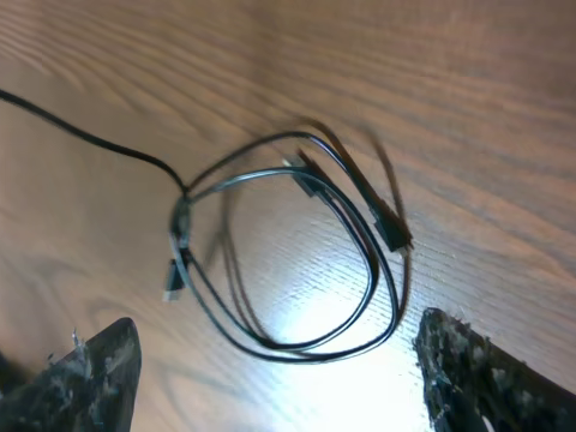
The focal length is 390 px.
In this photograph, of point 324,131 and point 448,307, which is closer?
point 448,307

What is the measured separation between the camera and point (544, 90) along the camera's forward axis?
20.9 cm

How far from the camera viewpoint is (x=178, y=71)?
0.33m

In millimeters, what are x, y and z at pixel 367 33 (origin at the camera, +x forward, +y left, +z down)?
(250, -51, -117)

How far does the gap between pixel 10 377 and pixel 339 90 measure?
552 mm

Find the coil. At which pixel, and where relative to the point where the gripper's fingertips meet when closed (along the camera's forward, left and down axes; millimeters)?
[285, 241], offset (195, -2, -15)

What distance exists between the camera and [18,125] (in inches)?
18.00

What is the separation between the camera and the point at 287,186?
285mm

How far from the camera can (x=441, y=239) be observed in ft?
0.78

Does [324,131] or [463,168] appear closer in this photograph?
[463,168]

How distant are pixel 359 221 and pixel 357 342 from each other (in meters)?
0.08

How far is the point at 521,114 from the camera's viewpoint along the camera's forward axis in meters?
0.21

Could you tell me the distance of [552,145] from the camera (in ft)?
0.69

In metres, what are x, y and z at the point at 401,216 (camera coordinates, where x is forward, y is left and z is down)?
(0.248, -0.071, 0.000)

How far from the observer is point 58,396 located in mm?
62

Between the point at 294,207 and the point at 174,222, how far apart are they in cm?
12.1

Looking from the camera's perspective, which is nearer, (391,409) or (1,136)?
(391,409)

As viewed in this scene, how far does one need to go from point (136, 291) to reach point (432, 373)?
1.120ft
